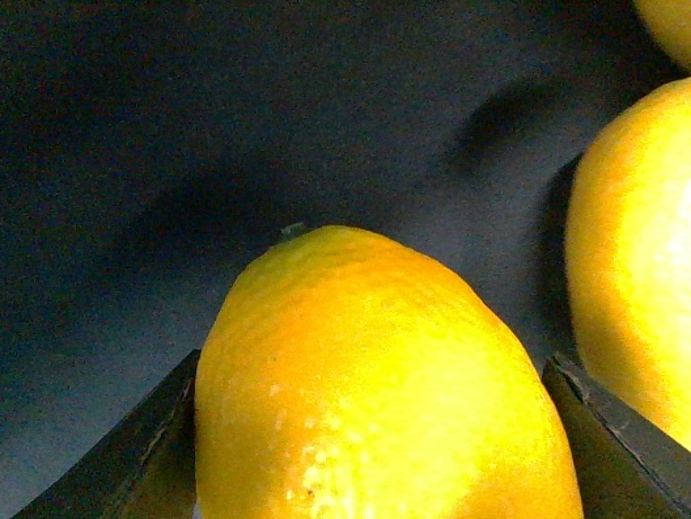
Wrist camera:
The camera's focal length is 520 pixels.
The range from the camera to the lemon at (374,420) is 2.6 in.
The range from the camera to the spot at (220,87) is 5.4 in.
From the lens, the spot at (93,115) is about 5.4 in away.
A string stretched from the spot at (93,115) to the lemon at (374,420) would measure 4.6 in.
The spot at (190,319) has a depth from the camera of 5.4 in.
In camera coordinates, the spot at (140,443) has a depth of 2.8 in.
